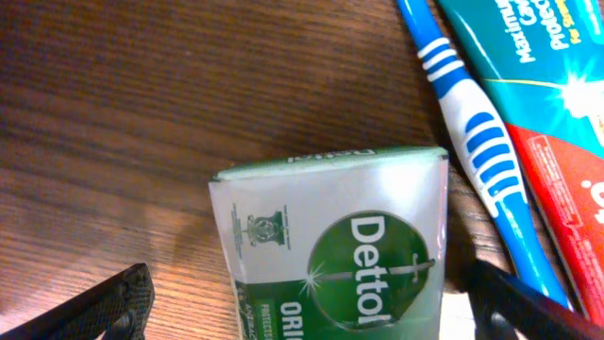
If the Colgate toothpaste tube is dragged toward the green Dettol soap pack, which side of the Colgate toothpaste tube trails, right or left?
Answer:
right
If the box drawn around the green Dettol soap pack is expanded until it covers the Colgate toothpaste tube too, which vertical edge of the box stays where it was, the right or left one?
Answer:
left
